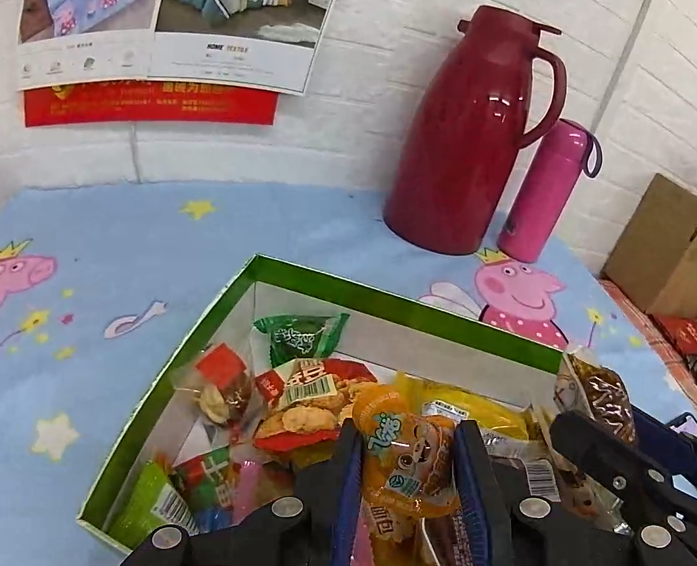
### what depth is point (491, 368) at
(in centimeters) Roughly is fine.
Around 28 centimeters.

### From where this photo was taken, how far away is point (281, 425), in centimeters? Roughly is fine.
Around 19 centimeters.

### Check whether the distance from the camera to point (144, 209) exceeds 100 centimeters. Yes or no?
No.

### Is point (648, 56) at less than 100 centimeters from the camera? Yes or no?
Yes.

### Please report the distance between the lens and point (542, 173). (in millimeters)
Around 445 millimeters.

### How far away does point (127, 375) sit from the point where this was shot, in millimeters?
Around 260 millimeters.

